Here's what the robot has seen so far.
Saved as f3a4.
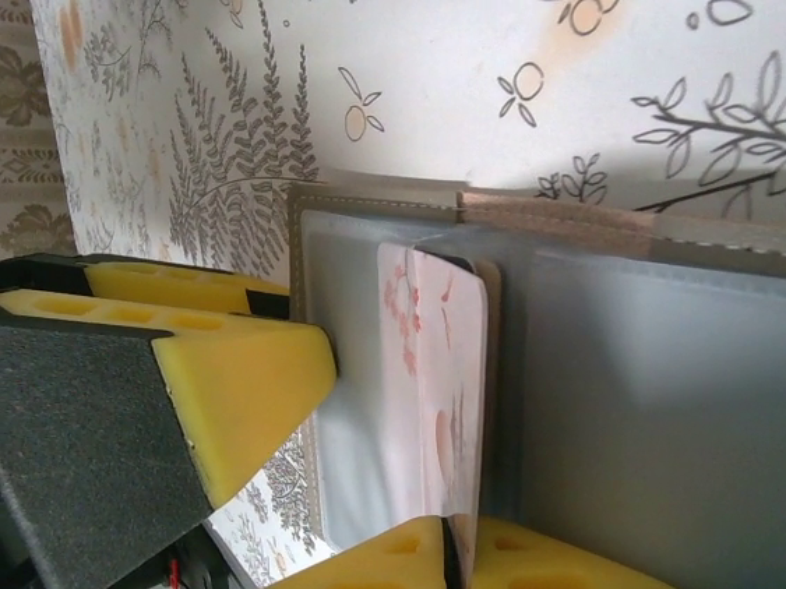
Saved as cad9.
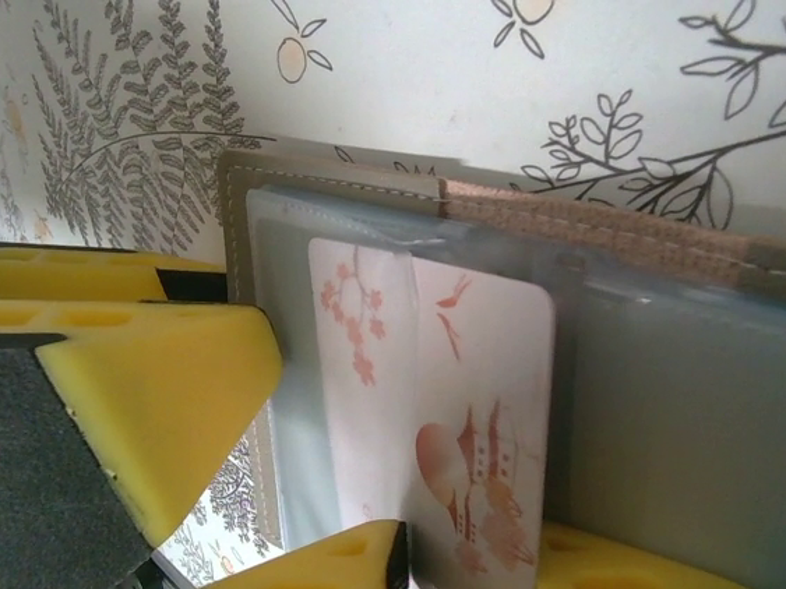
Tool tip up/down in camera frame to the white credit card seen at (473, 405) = Up
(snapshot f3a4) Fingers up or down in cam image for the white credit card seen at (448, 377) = Up
